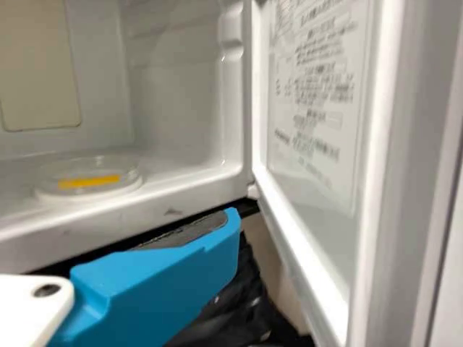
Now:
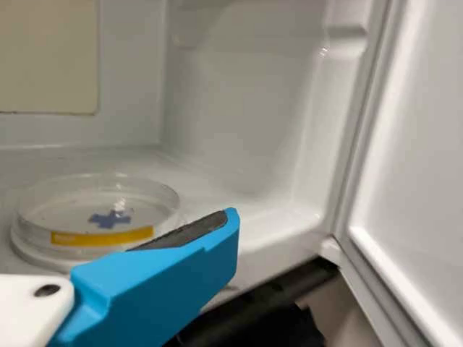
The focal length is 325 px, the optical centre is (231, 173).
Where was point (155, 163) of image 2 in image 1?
[129, 155]
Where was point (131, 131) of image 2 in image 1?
[109, 135]
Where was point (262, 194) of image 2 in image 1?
[204, 162]
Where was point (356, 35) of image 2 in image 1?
[236, 45]
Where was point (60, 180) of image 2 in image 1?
[59, 164]
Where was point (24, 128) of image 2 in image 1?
[29, 141]
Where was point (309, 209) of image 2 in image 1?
[234, 164]
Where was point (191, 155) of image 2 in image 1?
[156, 146]
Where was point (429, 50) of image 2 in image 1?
[266, 50]
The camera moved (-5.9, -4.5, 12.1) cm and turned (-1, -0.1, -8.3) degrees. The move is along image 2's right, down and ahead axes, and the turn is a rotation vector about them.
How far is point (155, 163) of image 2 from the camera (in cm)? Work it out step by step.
Same point in image 1: (129, 155)
Lens distortion: small
With the camera's turn undone = (129, 155) rotated by (1, 0.1, 8.3) degrees = (134, 135)
Shift in y = 135 - 163 = -28 px
Pixels from centre = 135 - 173 = -38 px
Depth = (focal length * move down - pixels from centre * move ahead) / shift = (325 * (-4.5) - (-38) * 12.1) / (-28) = (-1462.5 - (-459.8)) / (-28) = -1002.7 / (-28) = 35.8 cm
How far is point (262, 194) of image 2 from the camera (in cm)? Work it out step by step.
Same point in image 1: (204, 162)
Lens distortion: small
With the camera's turn undone = (204, 162) rotated by (1, 0.1, 8.3) degrees = (207, 153)
Shift in x = 207 - 262 = -55 px
Pixels from centre = 207 - 231 = -24 px
Depth = (focal length * move right - pixels from centre * move ahead) / shift = (325 * (-5.9) - (-24) * 12.1) / (-55) = (-1917.5 - (-290.4)) / (-55) = -1627.1 / (-55) = 29.6 cm
